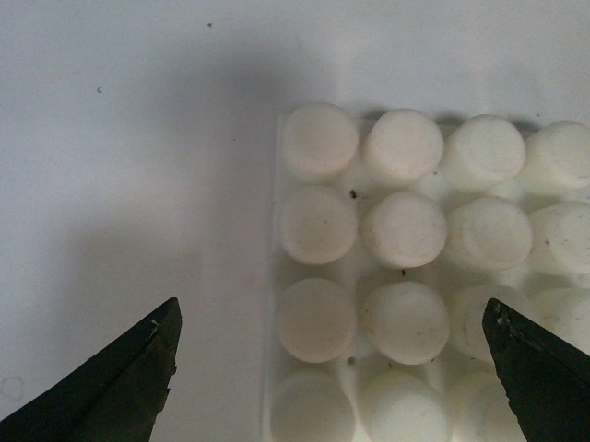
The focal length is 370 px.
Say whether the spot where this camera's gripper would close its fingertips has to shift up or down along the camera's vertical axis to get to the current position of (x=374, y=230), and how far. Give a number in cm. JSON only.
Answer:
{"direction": "up", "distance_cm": 2.1}

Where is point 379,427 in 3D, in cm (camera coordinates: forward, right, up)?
(11.2, 2.6, -6.2)

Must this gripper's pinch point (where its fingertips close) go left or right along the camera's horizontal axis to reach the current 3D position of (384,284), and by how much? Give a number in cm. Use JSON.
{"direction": "right", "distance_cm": 2.5}

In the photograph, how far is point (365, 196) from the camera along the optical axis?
0.467 ft

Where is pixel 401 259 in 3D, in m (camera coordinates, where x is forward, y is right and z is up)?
(0.124, 0.036, -0.011)

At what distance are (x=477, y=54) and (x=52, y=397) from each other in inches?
8.09

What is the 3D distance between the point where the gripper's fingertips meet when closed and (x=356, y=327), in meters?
0.034

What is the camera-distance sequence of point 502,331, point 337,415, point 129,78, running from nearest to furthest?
point 502,331 → point 337,415 → point 129,78

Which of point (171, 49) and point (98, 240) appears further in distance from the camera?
point (171, 49)

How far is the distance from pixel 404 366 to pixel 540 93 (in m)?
0.144

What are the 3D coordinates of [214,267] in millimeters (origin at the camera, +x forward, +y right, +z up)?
(143, -32, -16)

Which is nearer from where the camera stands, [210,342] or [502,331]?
[502,331]

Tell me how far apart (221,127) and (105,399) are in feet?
0.381

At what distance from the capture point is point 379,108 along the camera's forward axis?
165 millimetres

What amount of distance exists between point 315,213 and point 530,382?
2.89 inches

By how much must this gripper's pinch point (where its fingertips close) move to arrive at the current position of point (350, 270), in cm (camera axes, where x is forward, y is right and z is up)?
(3.3, 1.2, 0.6)

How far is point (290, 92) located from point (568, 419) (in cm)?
14.5

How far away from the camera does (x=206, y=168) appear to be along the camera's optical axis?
15.3 cm

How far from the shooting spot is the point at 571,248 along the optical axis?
126mm

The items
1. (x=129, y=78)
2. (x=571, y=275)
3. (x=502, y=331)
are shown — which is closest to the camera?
(x=502, y=331)

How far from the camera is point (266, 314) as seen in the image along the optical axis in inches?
5.53

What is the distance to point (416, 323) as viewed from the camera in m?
0.117

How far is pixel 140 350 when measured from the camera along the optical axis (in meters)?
0.080

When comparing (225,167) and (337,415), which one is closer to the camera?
(337,415)

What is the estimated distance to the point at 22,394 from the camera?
0.129 metres

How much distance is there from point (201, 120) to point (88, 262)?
0.242 feet

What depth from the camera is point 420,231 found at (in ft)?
0.409
